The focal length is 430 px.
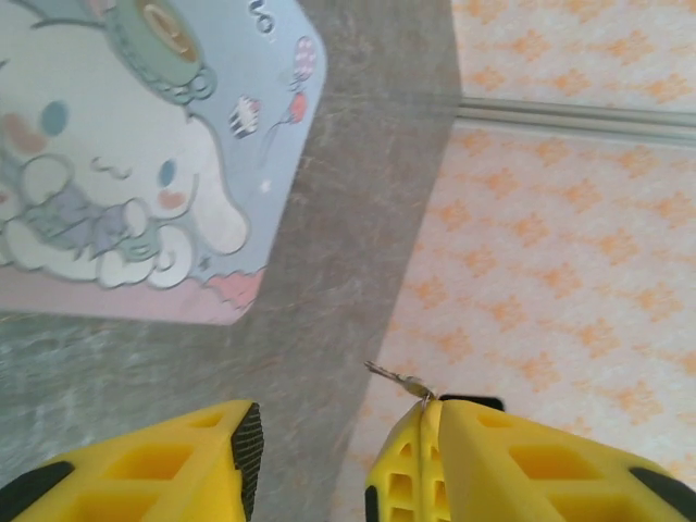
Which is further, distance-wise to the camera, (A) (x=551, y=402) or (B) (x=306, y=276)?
(A) (x=551, y=402)

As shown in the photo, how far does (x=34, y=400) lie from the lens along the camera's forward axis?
0.19 metres

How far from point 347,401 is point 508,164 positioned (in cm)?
47.6

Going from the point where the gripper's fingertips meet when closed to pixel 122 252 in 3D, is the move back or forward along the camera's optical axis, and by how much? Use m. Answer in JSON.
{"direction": "forward", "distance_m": 0.029}

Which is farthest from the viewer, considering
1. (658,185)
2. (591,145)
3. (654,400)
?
(591,145)

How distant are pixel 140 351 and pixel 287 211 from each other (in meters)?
0.15

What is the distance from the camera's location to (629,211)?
0.64m

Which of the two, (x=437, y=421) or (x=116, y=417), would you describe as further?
(x=116, y=417)

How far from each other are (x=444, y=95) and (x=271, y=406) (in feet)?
1.64

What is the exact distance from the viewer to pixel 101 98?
0.349 ft

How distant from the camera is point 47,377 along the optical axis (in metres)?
0.19

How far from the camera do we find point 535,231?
681 mm

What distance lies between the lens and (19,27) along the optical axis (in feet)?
0.29

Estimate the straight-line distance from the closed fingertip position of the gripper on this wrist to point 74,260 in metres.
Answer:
0.08

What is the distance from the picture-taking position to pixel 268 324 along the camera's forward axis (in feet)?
1.12

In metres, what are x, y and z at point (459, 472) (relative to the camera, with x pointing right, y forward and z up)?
(0.022, 0.079, -0.039)

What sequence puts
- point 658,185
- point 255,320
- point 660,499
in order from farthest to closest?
point 658,185, point 255,320, point 660,499

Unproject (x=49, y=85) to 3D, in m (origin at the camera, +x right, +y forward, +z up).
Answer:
(-0.066, 0.095, 0.040)

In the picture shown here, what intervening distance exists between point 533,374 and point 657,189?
0.34 metres

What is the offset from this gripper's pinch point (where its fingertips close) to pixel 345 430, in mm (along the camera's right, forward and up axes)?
(2, 489, -195)

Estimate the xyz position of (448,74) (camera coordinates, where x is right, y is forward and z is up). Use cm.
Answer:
(15.5, 62.2, 27.4)

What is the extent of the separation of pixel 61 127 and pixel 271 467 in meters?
0.38

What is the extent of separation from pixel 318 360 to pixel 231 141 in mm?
328

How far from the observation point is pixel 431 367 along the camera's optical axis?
672 millimetres

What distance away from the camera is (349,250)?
0.45 metres

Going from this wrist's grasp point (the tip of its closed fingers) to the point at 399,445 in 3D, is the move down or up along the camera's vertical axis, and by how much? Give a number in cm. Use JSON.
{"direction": "down", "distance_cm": 3.5}
